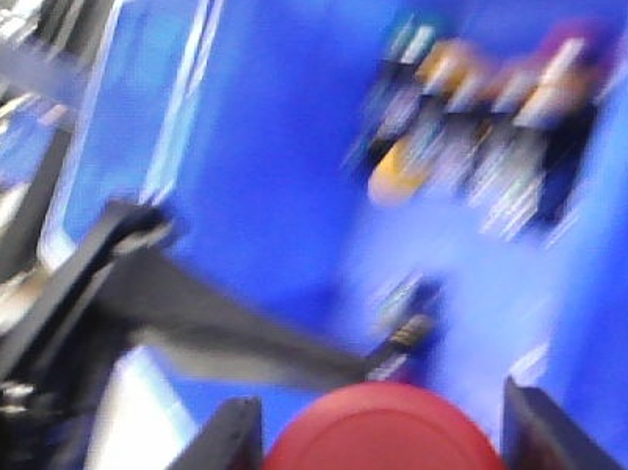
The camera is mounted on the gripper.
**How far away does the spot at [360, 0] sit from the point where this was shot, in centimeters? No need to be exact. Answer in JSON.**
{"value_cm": 60}

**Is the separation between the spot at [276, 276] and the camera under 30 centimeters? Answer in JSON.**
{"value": false}

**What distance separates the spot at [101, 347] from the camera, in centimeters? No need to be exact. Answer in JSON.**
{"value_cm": 21}

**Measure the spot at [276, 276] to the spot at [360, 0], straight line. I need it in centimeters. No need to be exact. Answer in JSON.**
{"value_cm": 23}

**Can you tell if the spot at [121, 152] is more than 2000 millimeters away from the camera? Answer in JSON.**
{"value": false}

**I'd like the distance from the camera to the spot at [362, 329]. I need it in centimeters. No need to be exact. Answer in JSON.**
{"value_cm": 59}

